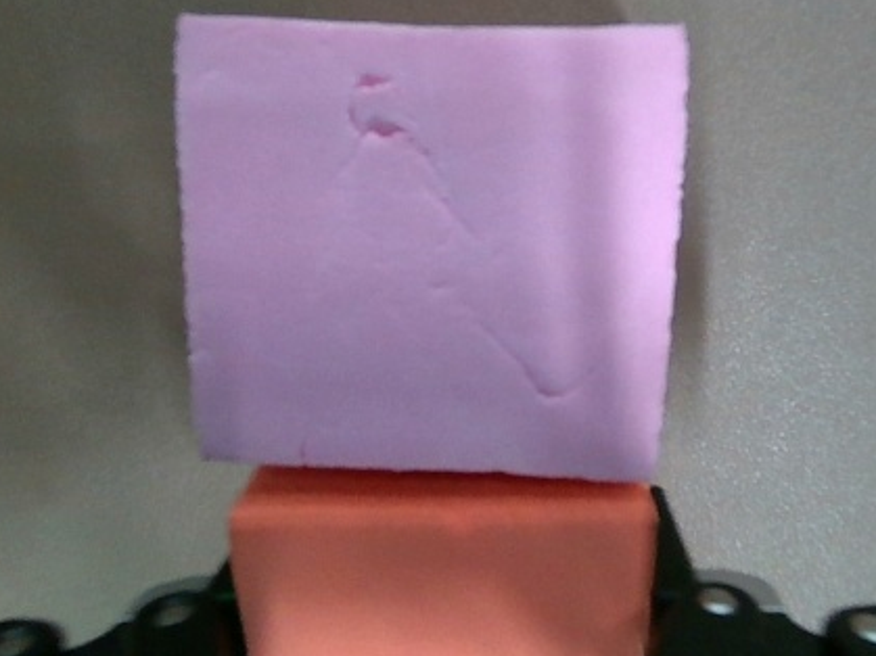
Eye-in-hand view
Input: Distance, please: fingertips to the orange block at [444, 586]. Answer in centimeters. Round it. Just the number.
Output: 5
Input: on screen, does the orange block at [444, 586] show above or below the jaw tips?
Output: Below
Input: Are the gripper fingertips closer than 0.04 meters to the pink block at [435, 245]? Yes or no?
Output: No
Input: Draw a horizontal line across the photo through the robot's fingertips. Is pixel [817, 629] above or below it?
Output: Below
